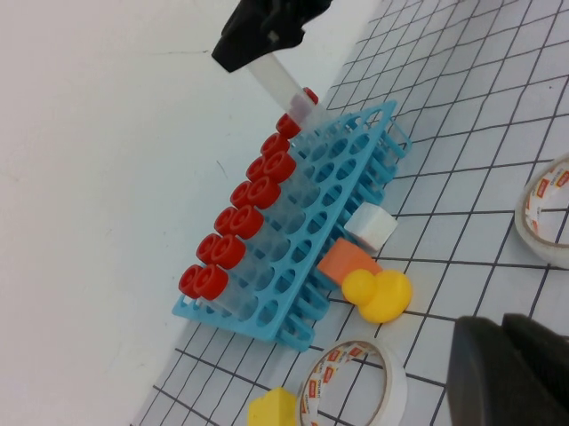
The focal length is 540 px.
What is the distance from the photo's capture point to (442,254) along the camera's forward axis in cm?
43.3

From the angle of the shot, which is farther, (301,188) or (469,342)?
(301,188)

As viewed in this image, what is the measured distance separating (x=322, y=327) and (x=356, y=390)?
3.31 inches

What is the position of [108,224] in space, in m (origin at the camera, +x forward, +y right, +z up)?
(0.618, -0.202, -0.008)

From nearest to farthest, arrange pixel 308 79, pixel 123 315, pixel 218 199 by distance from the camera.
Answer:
pixel 123 315, pixel 218 199, pixel 308 79

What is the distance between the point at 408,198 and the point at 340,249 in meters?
0.092

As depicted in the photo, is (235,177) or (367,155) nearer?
(367,155)

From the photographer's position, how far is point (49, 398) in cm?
57.5

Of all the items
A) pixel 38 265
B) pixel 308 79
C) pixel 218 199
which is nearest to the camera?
pixel 38 265

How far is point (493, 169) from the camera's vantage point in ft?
1.487

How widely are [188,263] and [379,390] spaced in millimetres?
350

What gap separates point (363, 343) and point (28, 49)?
45.4 cm

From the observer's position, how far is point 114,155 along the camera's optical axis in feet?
2.042

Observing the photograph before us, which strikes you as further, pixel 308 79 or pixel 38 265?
pixel 308 79

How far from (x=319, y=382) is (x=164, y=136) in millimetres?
369

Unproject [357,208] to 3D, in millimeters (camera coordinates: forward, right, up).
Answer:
(508, 67, 9)

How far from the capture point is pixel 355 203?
51.5cm

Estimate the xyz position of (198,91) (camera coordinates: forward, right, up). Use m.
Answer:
(0.689, -0.112, 0.161)

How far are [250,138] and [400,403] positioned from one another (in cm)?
45.5

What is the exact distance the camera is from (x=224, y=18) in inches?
28.08

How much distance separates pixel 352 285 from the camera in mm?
422

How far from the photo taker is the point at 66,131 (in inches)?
23.28

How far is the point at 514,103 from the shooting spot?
0.488 m
